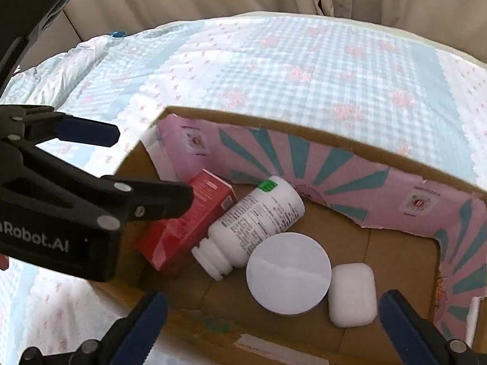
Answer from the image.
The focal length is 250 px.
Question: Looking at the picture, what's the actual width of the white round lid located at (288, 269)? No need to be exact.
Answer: 3 in

